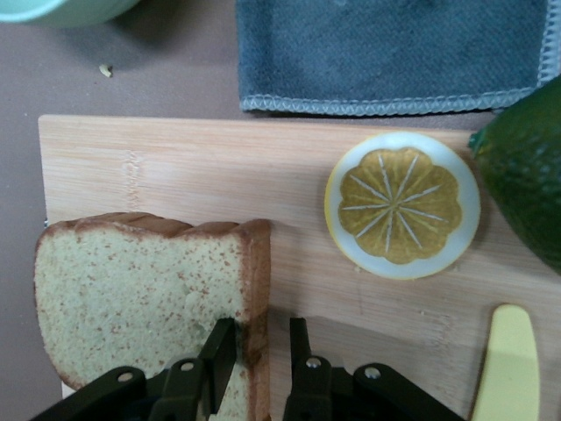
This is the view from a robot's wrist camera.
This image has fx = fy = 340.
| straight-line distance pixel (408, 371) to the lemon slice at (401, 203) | 7.4 cm. |
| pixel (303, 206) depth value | 15.0 cm. |
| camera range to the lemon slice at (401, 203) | 13.2 cm. |
